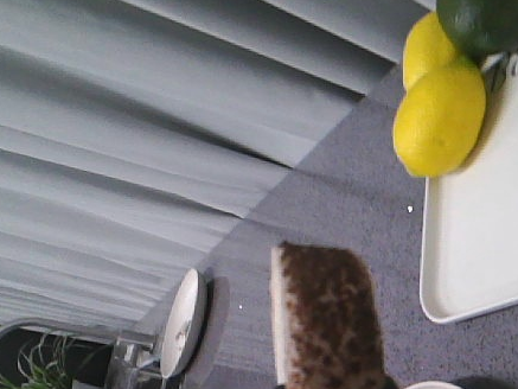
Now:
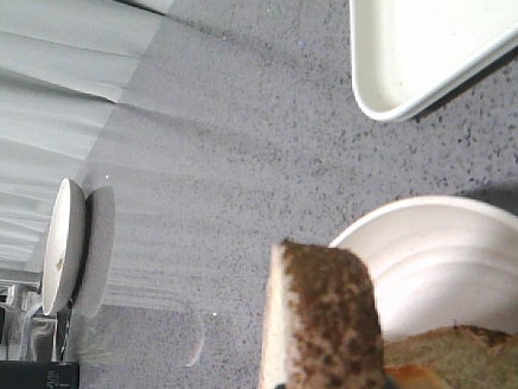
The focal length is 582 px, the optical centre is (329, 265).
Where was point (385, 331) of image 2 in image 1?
out of view
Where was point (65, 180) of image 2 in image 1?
[193, 271]
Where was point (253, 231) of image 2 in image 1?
hidden
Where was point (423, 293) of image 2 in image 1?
out of view
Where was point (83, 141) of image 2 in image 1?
[209, 240]
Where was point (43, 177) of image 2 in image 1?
[171, 262]
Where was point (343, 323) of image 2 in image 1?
moved
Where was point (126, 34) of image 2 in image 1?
[260, 176]
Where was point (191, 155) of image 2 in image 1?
hidden
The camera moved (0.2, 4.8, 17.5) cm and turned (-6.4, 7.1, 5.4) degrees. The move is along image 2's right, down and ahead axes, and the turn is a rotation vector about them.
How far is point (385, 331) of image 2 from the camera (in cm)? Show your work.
Match in image 1: out of view, so can't triangulate
Estimated depth ≈ 22.5 cm
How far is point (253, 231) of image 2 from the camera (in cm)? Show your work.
Match in image 1: hidden, so can't triangulate
Estimated depth ≈ 35.9 cm
